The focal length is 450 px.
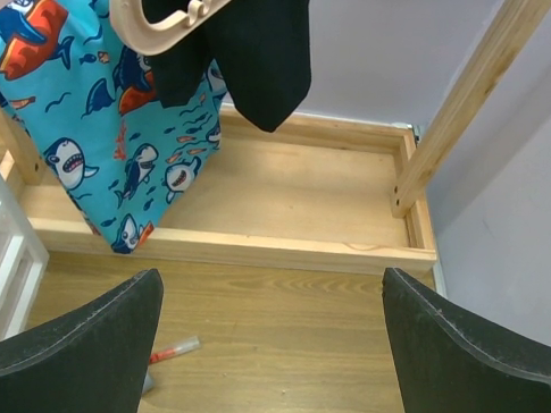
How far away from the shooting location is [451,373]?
85 mm

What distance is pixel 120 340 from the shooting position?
4.48 inches

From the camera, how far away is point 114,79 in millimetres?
396

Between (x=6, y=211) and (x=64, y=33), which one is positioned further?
(x=6, y=211)

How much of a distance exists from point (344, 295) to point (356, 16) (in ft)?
1.28

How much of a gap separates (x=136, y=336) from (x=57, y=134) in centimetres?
30.8

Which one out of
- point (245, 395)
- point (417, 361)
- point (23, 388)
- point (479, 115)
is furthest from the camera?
point (479, 115)

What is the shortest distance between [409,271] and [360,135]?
0.25m

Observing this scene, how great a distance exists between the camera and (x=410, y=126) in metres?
0.78

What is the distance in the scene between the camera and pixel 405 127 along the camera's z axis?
2.543 ft

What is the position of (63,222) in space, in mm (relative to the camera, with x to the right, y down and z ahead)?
(-253, 20, 535)

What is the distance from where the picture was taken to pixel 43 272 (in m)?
0.55

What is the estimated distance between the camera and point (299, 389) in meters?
0.51

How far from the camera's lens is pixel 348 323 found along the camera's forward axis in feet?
1.85

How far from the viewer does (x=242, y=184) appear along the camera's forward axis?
66.4 cm

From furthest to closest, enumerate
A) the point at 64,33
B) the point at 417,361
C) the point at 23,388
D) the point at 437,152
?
the point at 437,152, the point at 64,33, the point at 417,361, the point at 23,388

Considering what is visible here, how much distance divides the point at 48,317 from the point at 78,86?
0.29 m

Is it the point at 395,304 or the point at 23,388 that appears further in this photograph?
the point at 395,304

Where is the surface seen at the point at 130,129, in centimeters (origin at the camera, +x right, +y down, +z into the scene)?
(-14.7, -7.8, 45.9)

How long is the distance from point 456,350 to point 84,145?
394mm

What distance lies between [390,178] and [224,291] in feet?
1.06

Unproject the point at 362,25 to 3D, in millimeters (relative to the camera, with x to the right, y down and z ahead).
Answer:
(126, -261, 645)

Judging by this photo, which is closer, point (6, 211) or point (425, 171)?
point (6, 211)
